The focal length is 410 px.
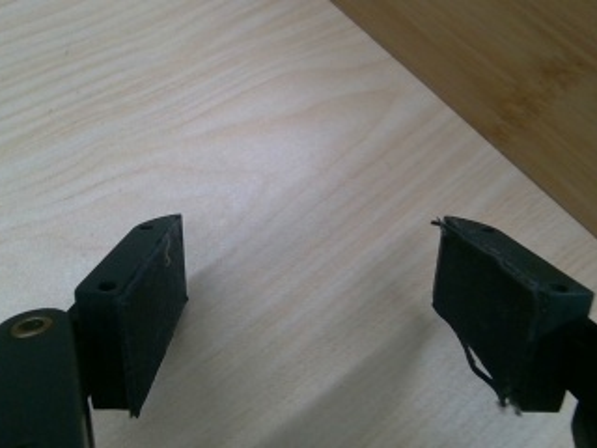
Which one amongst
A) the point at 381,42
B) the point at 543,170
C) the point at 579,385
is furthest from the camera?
the point at 381,42

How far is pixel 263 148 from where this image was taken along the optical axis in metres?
0.130

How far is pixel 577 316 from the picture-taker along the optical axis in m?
0.066

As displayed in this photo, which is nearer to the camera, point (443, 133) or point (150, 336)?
point (150, 336)

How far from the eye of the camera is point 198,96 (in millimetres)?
137

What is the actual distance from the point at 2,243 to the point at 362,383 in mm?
103

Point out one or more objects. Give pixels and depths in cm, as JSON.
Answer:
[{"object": "box wall", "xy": [555, 84], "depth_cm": 11.3}]

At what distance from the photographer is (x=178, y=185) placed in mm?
121

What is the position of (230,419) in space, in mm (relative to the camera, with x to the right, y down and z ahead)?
(-16, 46, 94)

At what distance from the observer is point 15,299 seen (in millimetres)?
100

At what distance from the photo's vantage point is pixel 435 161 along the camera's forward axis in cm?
13.4

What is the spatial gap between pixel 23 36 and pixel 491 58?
6.29 inches

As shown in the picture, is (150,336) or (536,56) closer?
(150,336)

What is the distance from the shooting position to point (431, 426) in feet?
0.324

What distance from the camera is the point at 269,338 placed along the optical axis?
0.340 ft

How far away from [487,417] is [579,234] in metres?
0.065

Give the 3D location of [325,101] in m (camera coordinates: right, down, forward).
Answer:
(0.009, -0.042, 0.141)

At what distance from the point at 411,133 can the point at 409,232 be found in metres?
0.038
